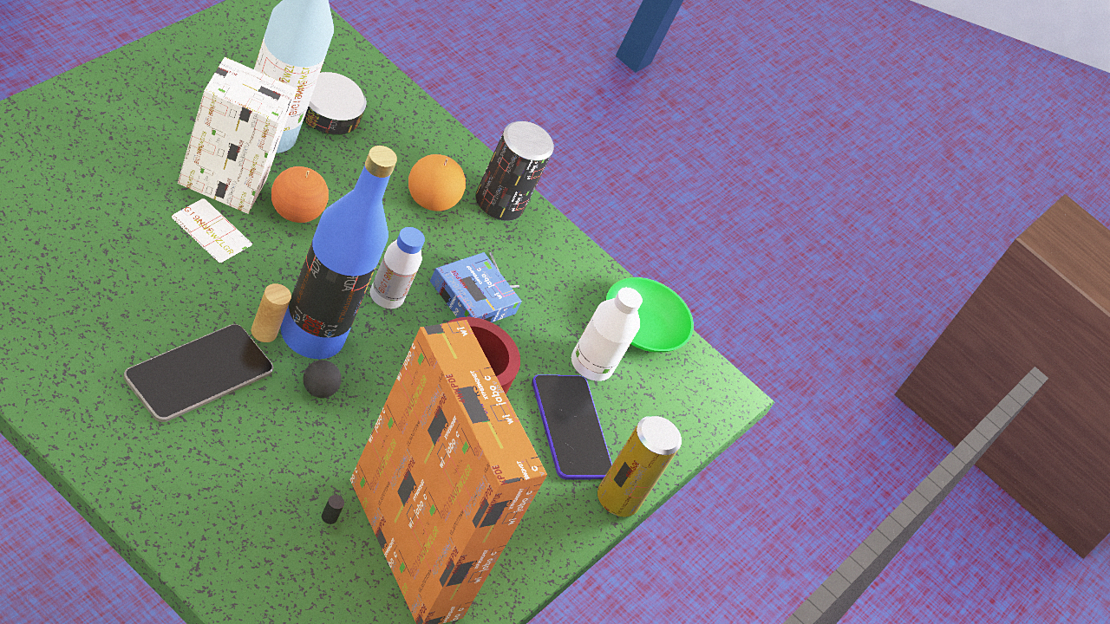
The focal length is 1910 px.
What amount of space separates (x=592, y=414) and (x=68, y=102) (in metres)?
0.74

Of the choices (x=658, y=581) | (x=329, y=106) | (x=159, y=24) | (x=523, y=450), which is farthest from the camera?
(x=159, y=24)

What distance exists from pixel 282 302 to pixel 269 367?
0.247 ft

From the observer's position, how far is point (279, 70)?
227.0cm

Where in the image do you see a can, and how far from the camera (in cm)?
(639, 465), 211.8 cm

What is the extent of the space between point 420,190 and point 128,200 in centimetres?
35.5

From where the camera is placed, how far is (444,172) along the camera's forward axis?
2.36 m

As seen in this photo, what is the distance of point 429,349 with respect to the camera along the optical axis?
1.89 m

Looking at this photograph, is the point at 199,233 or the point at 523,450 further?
the point at 199,233

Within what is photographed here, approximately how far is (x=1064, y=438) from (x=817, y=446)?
0.47m

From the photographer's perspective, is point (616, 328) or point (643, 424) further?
point (616, 328)

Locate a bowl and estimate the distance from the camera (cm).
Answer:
(658, 315), 241.5 cm

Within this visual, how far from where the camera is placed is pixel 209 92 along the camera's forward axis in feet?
7.13

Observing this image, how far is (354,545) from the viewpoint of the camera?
6.702 ft

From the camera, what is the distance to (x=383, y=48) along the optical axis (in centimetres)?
400.6

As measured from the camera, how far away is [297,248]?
2.29 meters

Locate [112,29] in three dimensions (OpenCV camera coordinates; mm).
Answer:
(-873, -557, 3769)

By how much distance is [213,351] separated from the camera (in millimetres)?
2134

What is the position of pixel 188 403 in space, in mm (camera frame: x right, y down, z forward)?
(-398, 99, 2077)
